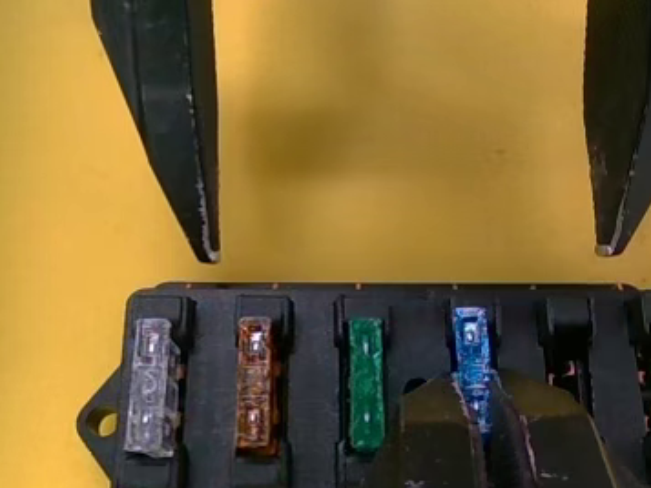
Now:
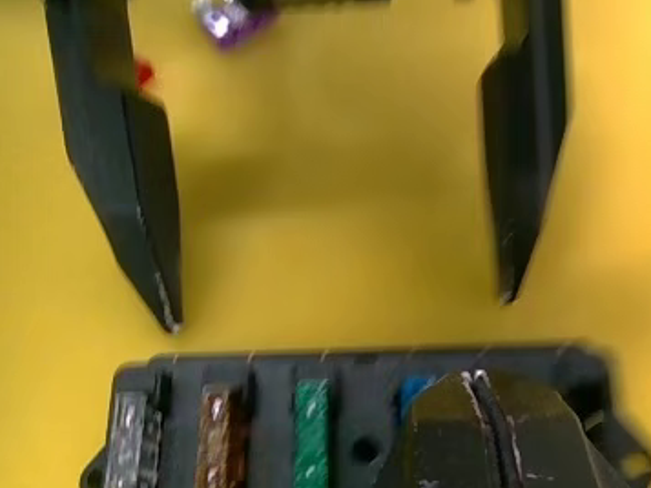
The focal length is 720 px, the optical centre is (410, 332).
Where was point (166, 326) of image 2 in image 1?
[202, 252]
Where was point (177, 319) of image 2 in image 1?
[214, 245]
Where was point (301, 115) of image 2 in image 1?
[359, 40]
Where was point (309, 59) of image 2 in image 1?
out of view
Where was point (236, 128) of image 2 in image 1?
[286, 45]
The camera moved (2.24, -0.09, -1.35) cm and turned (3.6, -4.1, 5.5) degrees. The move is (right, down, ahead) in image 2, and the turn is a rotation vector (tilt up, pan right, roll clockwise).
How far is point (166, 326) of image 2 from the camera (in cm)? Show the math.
Same point in image 1: (202, 252)
Lens distortion: small
With the camera's turn undone = (202, 252) rotated by (-3.6, 4.1, -5.5) degrees = (253, 316)
Shift in x = 253 - 166 = 87 px
Pixels from centre = 253 - 410 = -157 px
Depth = (focal length × move right - pixels from centre × move ahead) / shift = (720 × 2.24 - (-157) × (-1.35)) / 87 = (1612.8 - 211.95) / 87 = 1400.85 / 87 = 16.1 cm
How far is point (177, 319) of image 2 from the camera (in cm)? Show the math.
Same point in image 1: (214, 245)
Lens distortion: small
With the camera's turn undone = (214, 245) rotated by (-3.6, 4.1, -5.5) degrees = (264, 308)
Shift in x = 264 - 177 = 87 px
Pixels from centre = 264 - 410 = -146 px
Depth = (focal length × move right - pixels from centre × move ahead) / shift = (720 × 2.24 - (-146) × (-1.35)) / 87 = (1612.8 - 197.1) / 87 = 1415.7 / 87 = 16.3 cm
